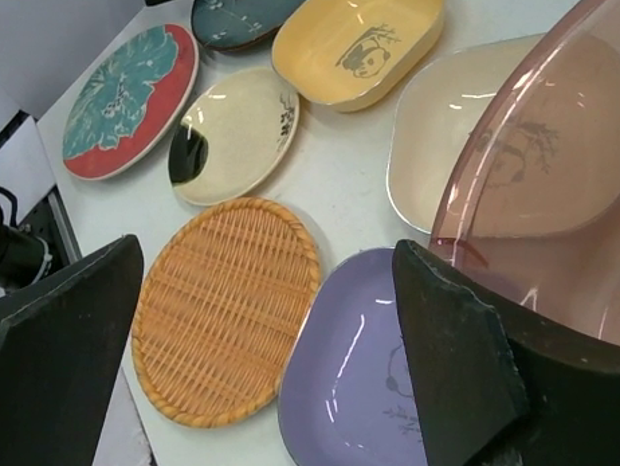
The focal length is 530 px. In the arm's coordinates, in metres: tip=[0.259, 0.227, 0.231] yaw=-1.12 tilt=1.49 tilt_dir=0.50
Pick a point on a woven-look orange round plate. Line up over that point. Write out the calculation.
Woven-look orange round plate: pixel (227, 294)
Spot straight below the gripper: (466, 397)
Offset right in the picture: about -0.171 m
Offset up in the picture: about 0.094 m
Picture right, in the arm's axes = (cos(yaw), sin(yaw)) = (cos(-1.12), sin(-1.12)) = (0.436, -0.900)
Picture up, in the arm's axes = (-sin(yaw), cos(yaw)) = (0.900, 0.436)
Move = offset right * picture right + offset up * picture up = -0.171 * (0.436, -0.900) + 0.094 * (0.900, 0.436) = (0.010, 0.195) m
Target = tip + move = (0.259, 0.227) + (0.010, 0.195) = (0.269, 0.422) m
Length of the move = sqrt(0.010^2 + 0.195^2) = 0.195 m
Lined up before moving (within 0.02 m)? 0.195 >= 0.02, so no
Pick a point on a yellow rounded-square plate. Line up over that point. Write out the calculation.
Yellow rounded-square plate: pixel (367, 26)
Spot straight below the gripper: (466, 397)
Offset right in the picture: about -0.029 m
Offset up in the picture: about 0.323 m
Picture right, in the arm's axes = (cos(yaw), sin(yaw)) = (cos(-1.12), sin(-1.12)) = (0.436, -0.900)
Picture up, in the arm's axes = (-sin(yaw), cos(yaw)) = (0.900, 0.436)
Move = offset right * picture right + offset up * picture up = -0.029 * (0.436, -0.900) + 0.323 * (0.900, 0.436) = (0.278, 0.167) m
Target = tip + move = (0.259, 0.227) + (0.278, 0.167) = (0.537, 0.394) m
Length of the move = sqrt(0.278^2 + 0.167^2) = 0.324 m
Lined up before moving (within 0.02 m)? 0.324 >= 0.02, so no
